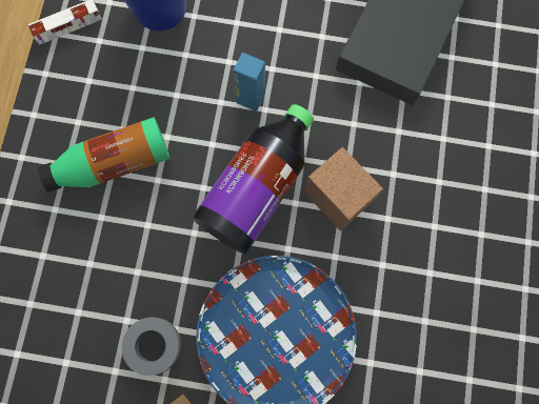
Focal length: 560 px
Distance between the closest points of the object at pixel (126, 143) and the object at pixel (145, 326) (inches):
6.1
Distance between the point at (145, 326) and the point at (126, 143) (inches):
7.7
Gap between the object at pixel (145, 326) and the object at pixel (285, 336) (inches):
0.7
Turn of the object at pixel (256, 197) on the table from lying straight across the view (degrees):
57
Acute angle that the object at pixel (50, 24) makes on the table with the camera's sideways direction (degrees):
25
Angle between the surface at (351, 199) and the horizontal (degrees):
0
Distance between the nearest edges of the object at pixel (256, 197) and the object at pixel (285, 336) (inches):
0.4
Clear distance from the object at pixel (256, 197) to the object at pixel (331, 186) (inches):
0.5
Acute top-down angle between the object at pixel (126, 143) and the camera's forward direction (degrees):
65
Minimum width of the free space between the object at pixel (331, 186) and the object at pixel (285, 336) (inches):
2.0
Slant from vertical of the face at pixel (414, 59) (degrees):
90
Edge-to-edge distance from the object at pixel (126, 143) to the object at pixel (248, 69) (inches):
3.7
